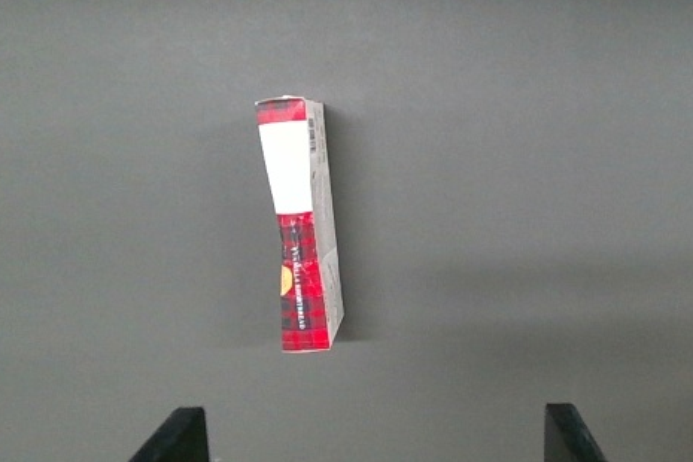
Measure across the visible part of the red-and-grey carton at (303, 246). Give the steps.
Physical size ≈ 21.9 cm
Edge pixels: (288, 95), (314, 350)
Size in the image = √((314 − 288)² + (350 − 95)²) = 256 px
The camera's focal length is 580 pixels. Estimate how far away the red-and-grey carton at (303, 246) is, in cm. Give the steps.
Depth = focal length × physical size / size in the image = 580 × 21.9 / 256 = 49.6 cm
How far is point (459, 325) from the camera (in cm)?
55.4
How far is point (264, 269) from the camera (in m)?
0.549
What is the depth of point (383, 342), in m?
0.556
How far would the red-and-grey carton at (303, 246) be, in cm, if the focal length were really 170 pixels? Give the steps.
Depth = focal length × physical size / size in the image = 170 × 21.9 / 256 = 14.5 cm
